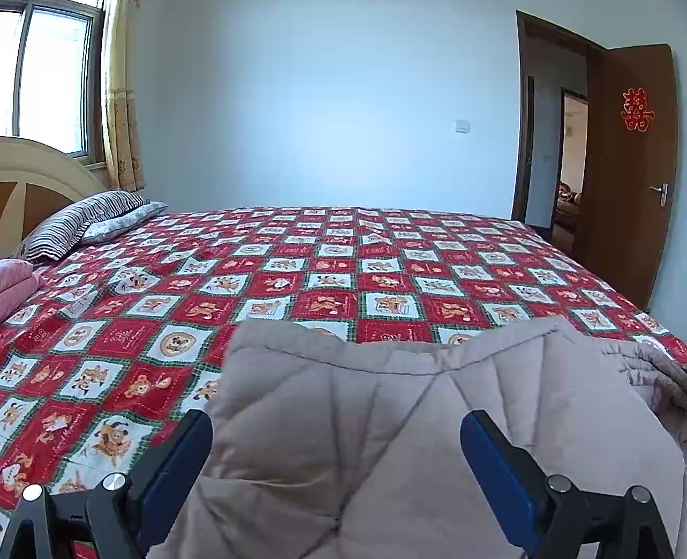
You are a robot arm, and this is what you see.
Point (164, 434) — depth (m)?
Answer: Roughly 0.251 metres.
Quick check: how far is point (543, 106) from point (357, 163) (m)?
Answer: My estimate is 2.916 metres.
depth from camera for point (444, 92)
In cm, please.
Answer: 182.4 centimetres or so.
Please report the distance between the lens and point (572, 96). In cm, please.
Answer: 295.4 centimetres.
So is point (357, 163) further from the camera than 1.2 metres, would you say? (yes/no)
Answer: Yes
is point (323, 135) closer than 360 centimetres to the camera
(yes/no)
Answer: Yes
